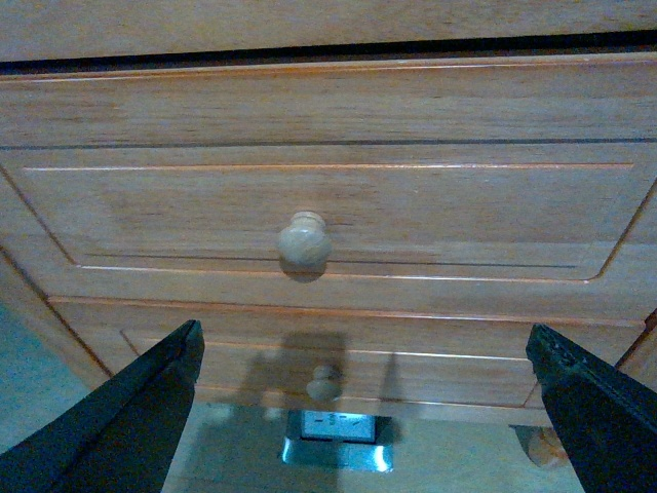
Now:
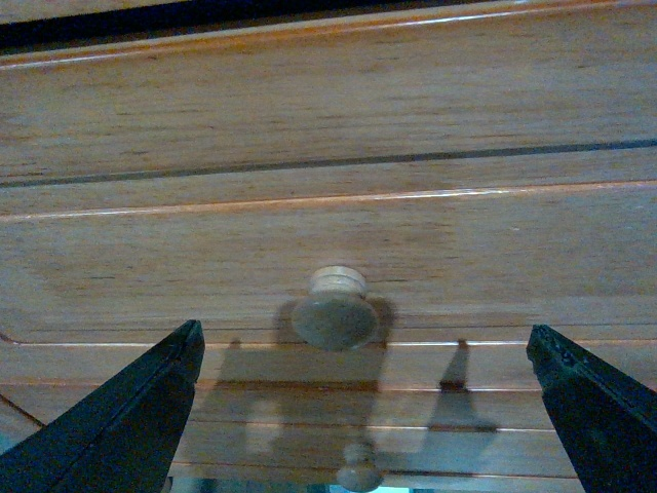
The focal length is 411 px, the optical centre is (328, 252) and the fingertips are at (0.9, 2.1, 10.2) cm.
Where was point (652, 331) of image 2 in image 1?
[516, 271]
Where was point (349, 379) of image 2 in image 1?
[317, 303]
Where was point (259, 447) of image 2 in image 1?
[251, 366]
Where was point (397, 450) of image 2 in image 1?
[355, 371]
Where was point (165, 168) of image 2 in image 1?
[204, 141]
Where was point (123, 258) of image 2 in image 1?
[169, 200]
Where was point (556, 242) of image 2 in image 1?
[443, 202]
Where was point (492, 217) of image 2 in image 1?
[401, 182]
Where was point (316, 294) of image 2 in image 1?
[291, 226]
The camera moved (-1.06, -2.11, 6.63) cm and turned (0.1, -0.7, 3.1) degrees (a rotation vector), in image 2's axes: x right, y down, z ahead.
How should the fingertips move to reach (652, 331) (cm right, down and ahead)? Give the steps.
In image 1: (516, 271)
Lens distortion: small
Without the rotation = (516, 271) rotated by (-0.1, 0.7, -3.1) degrees = (523, 261)
Parallax in x = 523 - 652 = -129 px
Pixels from centre = 523 - 328 = 195 px
Depth = (focal length * move right - pixels from centre * move ahead) / parallax = (411 * (-1.06) - 195 * 6.63) / (-129) = (-435.66 - 1292.85) / (-129) = -1728.51 / (-129) = 13.4 cm
Right of the camera = (x - centre x) * depth / focal length = (652 - 328) * 13.4 / 411 = 10.6 cm
Down from the camera = (y - centre y) * depth / focal length = (331 - 252) * 13.4 / 411 = 2.6 cm
Offset = (right, down, depth) - fingertips = (10.6, 2.6, 13.4) - (0.9, 2.1, 10.2) = (9.7, 0.5, 3.2) cm
Between the fingers? no
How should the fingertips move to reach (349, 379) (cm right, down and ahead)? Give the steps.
In image 1: (317, 303)
Lens distortion: small
Without the rotation = (317, 303) rotated by (-0.1, 0.7, -3.1) degrees = (325, 304)
Parallax in y = 304 - 379 = -75 px
Pixels from centre = 304 - 252 = 52 px
Depth = (focal length * move down - pixels from centre * move ahead) / parallax = (411 * (-2.11) - 52 * 6.63) / (-75) = (-867.21 - 344.76) / (-75) = -1211.97 / (-75) = 16.2 cm
Right of the camera = (x - centre x) * depth / focal length = (349 - 328) * 16.2 / 411 = 0.8 cm
Down from the camera = (y - centre y) * depth / focal length = (379 - 252) * 16.2 / 411 = 5.0 cm
Offset = (right, down, depth) - fingertips = (0.8, 5.0, 16.2) - (0.9, 2.1, 10.2) = (-0.1, 2.9, 6.0) cm
Between the fingers? no
